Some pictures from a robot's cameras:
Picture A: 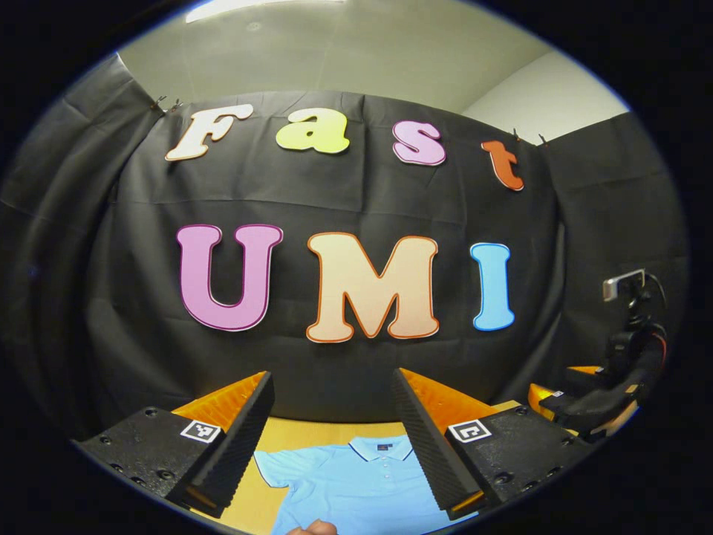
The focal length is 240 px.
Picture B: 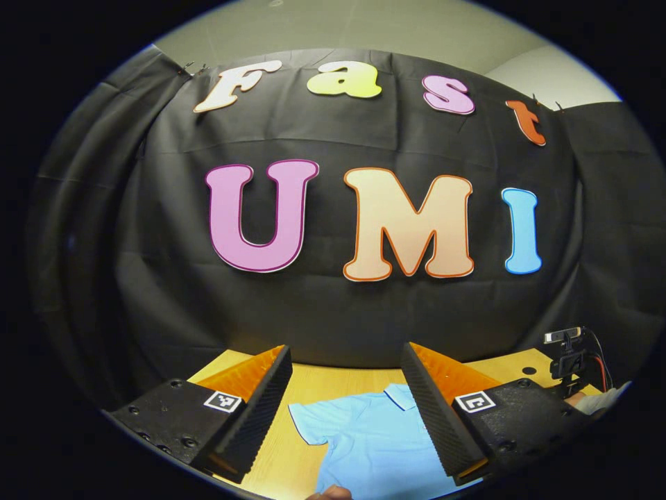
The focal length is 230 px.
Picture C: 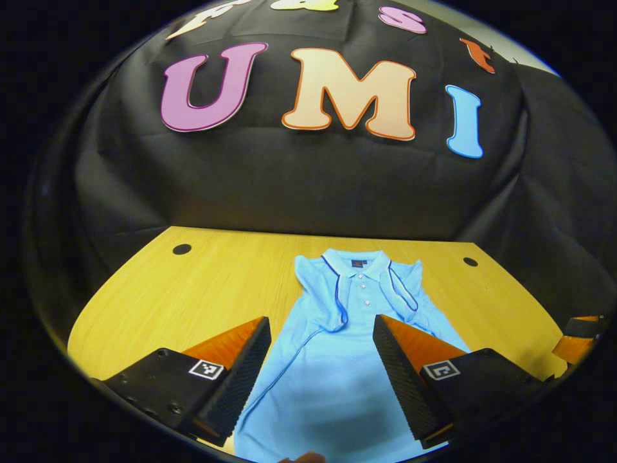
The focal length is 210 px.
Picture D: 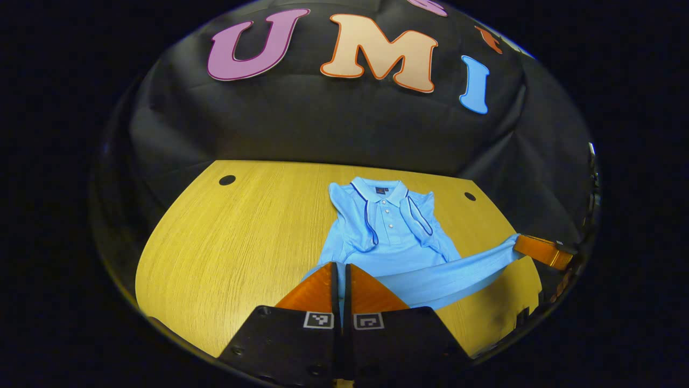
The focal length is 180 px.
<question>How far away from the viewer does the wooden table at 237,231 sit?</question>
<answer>29.0 centimetres</answer>
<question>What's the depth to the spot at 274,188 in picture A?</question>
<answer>59.6 centimetres</answer>
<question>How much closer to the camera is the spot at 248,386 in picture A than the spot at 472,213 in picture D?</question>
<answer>31.4 centimetres</answer>
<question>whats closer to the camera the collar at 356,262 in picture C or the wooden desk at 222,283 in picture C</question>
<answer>the wooden desk</answer>
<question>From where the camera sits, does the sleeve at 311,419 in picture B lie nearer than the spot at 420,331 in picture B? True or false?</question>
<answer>true</answer>
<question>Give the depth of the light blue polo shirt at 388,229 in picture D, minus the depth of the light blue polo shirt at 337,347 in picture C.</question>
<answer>9.8 centimetres</answer>
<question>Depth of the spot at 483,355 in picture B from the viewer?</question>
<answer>49.5 centimetres</answer>
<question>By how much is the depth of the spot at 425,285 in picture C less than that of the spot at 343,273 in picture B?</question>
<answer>12.6 centimetres</answer>
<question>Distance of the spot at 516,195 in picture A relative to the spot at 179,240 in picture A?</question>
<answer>109.5 centimetres</answer>
